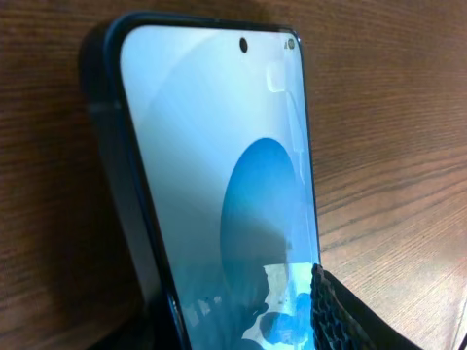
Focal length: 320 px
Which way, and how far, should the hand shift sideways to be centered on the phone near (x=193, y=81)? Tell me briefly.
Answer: 13 mm left, more or less.
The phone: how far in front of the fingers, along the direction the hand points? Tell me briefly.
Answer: Approx. 6 mm.
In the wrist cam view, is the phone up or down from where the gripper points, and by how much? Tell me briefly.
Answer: You need 59 mm up.
